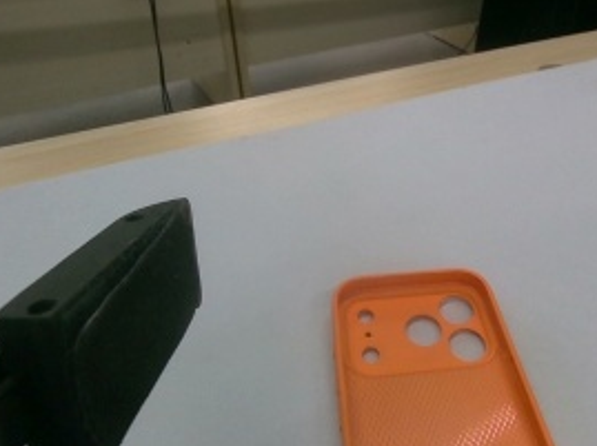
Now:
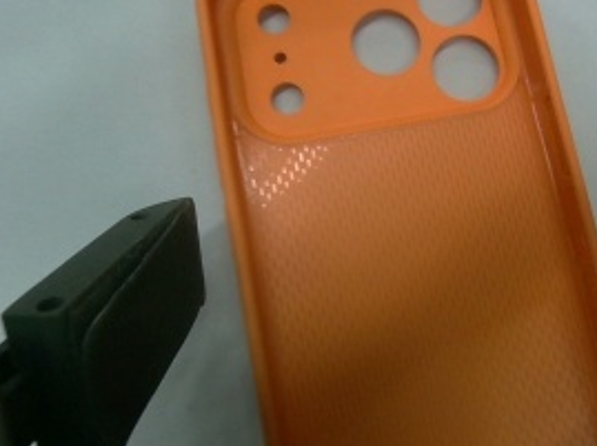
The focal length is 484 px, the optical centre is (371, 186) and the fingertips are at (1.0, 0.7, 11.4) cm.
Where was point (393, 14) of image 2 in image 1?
[427, 317]
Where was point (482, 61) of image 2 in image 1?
[476, 342]
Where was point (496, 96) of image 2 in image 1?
[484, 359]
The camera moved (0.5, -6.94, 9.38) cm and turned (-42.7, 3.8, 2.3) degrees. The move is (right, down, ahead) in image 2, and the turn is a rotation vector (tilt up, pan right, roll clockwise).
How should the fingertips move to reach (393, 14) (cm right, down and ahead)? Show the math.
In image 1: (427, 317)
Lens distortion: small
With the camera's turn undone = (427, 317) rotated by (42.7, -3.8, -2.3) degrees = (394, -68)
Shift in y = -68 − 14 = -82 px
Pixels from centre = -68 − 186 = -254 px
Depth = (focal length × move down − pixels from centre × move ahead) ÷ shift = (484 × (-6.94) − (-254) × 9.38) ÷ (-82) = (-3358.96 − (-2382.52)) ÷ (-82) = -976.44 ÷ (-82) = 11.9 cm
Right of the camera = (x − centre x) × depth ÷ focal length = (393 − 371) × 11.9 ÷ 484 = 0.5 cm
Down from the camera = (y − centre y) × depth ÷ focal length = (14 − 186) × 11.9 ÷ 484 = -4.2 cm
Offset = (right, down, depth) − fingertips = (0.5, -4.2, 11.9) − (1.0, 0.7, 11.4) = (-0.5, -4.9, 0.5) cm
Between the fingers? no
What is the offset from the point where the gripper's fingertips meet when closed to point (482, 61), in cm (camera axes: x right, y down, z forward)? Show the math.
In image 1: (476, 342)
Lens distortion: small
With the camera's turn undone = (476, 342) rotated by (42.7, -3.8, -2.3) degrees = (444, -42)
Shift in y = -42 − 61 = -103 px
Pixels from centre = -42 − 186 = -228 px
Depth = (focal length × move down − pixels from centre × move ahead) ÷ shift = (484 × (-6.94) − (-228) × 9.38) ÷ (-103) = (-3358.96 − (-2138.64)) ÷ (-103) = -1220.32 ÷ (-103) = 11.8 cm
Right of the camera = (x − centre x) × depth ÷ focal length = (482 − 371) × 11.8 ÷ 484 = 2.7 cm
Down from the camera = (y − centre y) × depth ÷ focal length = (61 − 186) × 11.8 ÷ 484 = -3.0 cm
Offset = (right, down, depth) − fingertips = (2.7, -3.0, 11.8) − (1.0, 0.7, 11.4) = (1.7, -3.7, 0.4) cm
Between the fingers? no
